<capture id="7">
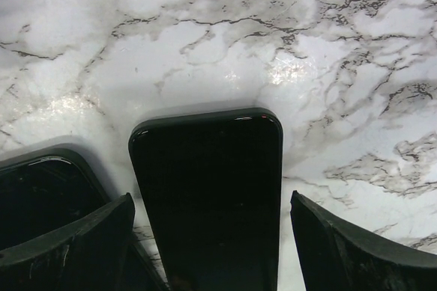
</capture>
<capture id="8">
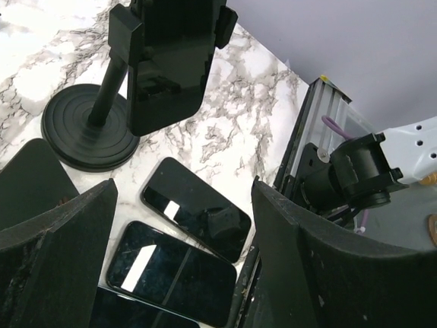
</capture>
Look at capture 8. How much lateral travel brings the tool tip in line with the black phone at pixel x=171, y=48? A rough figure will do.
Left: 9mm.
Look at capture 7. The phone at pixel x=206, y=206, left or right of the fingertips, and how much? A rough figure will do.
Left: 3mm.
